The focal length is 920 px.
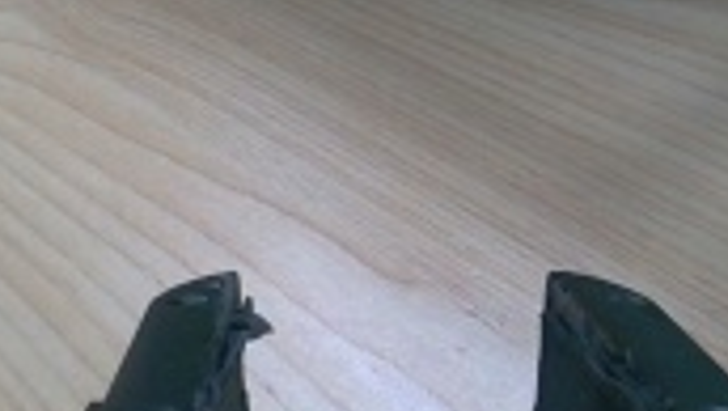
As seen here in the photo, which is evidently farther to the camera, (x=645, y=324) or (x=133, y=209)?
(x=133, y=209)

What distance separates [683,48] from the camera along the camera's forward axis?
0.666 feet

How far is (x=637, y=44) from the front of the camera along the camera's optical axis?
207 mm

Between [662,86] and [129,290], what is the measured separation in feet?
0.395

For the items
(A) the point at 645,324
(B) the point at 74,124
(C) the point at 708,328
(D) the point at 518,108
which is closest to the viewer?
(A) the point at 645,324

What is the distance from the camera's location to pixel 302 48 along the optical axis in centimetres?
22.8

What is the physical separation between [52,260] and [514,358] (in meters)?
0.106

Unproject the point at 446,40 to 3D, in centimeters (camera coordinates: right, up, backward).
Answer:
(1.9, 3.8, -22.0)

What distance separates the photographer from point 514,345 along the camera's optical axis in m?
0.169

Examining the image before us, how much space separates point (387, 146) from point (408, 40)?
0.105ft

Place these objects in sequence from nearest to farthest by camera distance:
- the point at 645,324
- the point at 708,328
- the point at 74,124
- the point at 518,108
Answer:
the point at 645,324 → the point at 708,328 → the point at 518,108 → the point at 74,124

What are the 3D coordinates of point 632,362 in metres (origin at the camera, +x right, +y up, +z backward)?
(0.023, -0.014, -0.080)

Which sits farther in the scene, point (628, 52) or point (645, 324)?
point (628, 52)

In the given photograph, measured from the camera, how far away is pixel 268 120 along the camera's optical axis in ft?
0.711

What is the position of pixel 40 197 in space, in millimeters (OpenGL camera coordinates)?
(-78, 2, -218)

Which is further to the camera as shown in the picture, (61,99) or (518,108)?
(61,99)

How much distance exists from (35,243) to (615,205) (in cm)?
12.8

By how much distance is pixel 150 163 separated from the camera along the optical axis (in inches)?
8.54

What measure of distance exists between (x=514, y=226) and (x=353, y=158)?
40mm

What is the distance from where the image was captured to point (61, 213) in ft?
0.701

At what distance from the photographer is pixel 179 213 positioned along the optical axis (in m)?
0.206

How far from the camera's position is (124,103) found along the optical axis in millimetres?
231

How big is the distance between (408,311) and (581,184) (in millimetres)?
44
